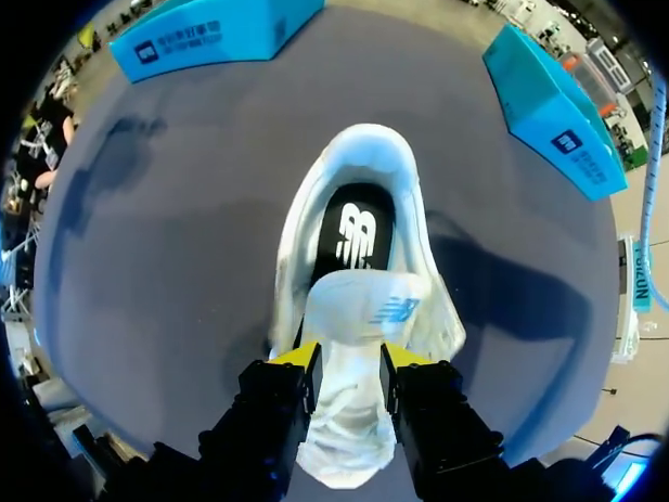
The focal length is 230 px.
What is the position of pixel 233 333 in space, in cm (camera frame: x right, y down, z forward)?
(-9.6, 7.6, 19.1)

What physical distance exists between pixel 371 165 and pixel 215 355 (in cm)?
21.3

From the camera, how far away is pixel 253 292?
199mm

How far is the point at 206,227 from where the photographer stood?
0.205m

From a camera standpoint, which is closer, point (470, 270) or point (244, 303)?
point (244, 303)

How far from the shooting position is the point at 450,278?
21.6 centimetres

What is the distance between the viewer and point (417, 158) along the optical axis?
23.6cm

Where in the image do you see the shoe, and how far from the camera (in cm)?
(359,167), 12.3 cm

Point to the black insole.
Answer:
(358, 224)

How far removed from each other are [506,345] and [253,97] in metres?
0.456

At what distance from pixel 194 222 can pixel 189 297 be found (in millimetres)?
76

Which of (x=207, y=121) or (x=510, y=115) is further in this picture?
(x=510, y=115)

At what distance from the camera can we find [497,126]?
0.266 meters

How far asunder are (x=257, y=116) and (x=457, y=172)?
9.89 inches

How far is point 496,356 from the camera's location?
0.205 m

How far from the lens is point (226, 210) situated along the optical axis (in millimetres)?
209

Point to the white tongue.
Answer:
[354,319]

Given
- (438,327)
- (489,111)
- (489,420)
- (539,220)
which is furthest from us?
(489,111)

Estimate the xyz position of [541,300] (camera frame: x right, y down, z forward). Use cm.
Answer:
(29.9, 7.0, 22.3)

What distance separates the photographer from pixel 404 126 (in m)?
0.243
